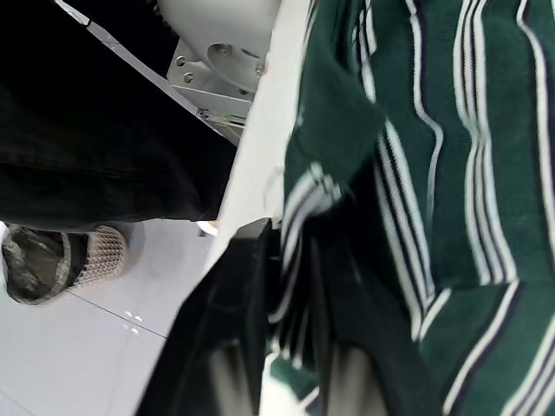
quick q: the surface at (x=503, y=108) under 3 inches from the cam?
Nope.
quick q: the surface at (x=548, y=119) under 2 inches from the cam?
Nope.
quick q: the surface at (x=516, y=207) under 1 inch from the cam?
Nope.
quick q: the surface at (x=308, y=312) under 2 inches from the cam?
Nope.
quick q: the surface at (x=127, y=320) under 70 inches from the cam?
Yep.
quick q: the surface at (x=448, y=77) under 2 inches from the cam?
Nope.
